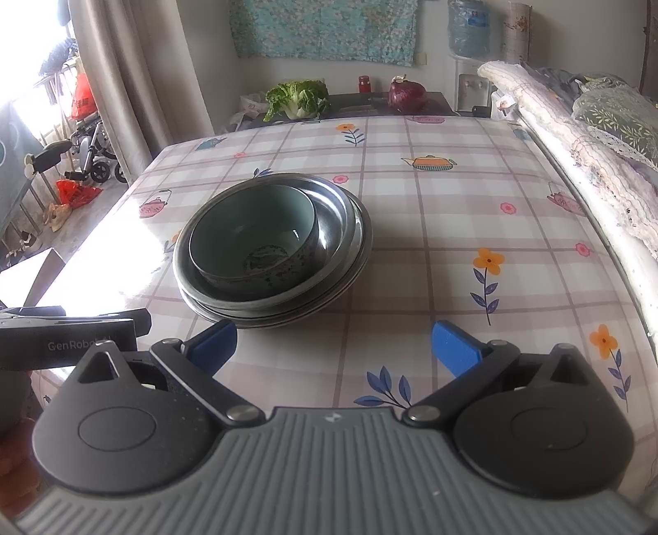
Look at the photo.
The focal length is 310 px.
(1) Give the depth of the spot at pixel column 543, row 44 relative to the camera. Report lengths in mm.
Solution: Approximately 1372 mm
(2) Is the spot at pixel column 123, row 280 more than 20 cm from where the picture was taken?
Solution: Yep
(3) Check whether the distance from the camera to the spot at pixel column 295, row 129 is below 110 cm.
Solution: Yep
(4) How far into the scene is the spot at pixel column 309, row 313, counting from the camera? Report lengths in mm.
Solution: Approximately 231 mm
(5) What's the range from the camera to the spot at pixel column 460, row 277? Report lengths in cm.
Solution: Approximately 27.7 cm
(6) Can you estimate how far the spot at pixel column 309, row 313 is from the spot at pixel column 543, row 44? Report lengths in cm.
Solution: Approximately 236.6 cm
